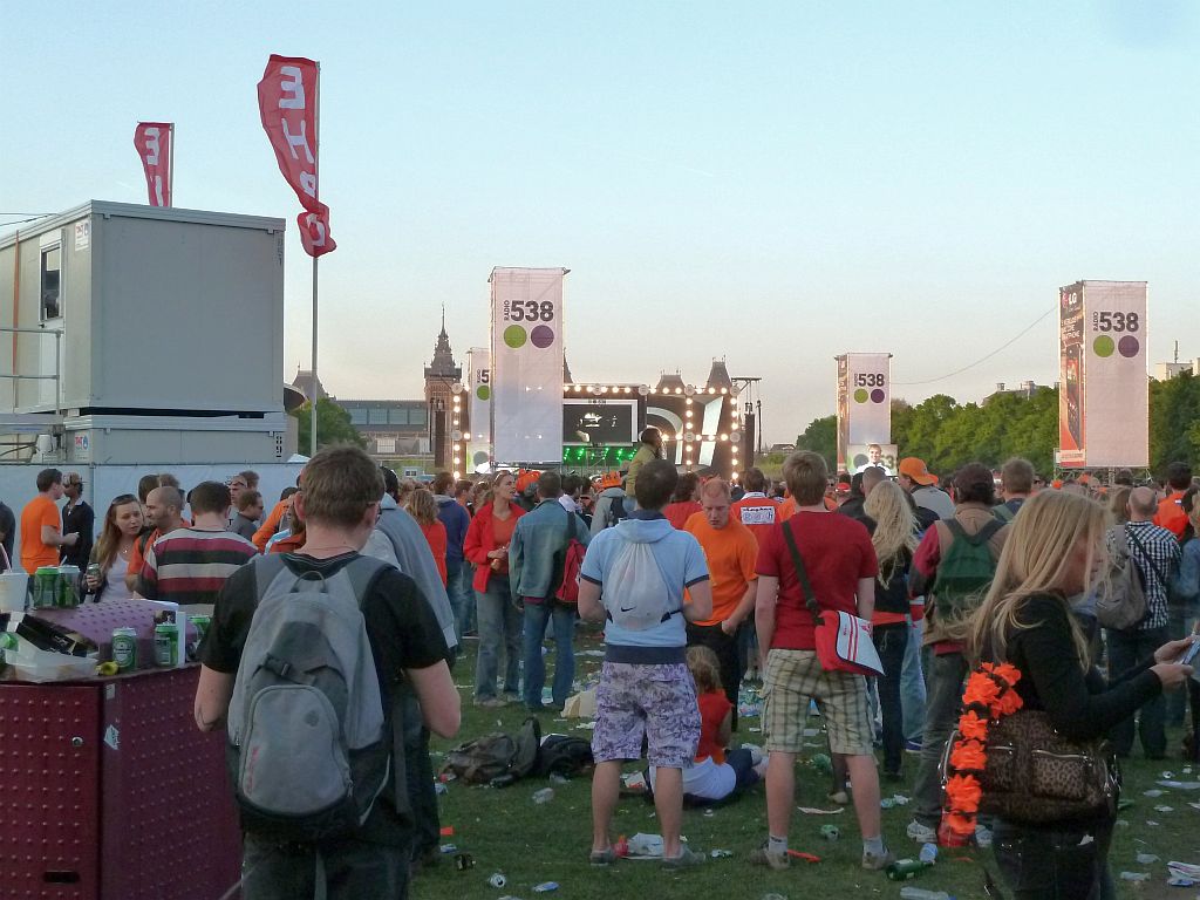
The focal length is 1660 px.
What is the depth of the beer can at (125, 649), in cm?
466.0
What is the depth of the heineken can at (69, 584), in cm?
460.0
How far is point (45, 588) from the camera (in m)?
4.63
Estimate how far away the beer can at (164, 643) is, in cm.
476.0
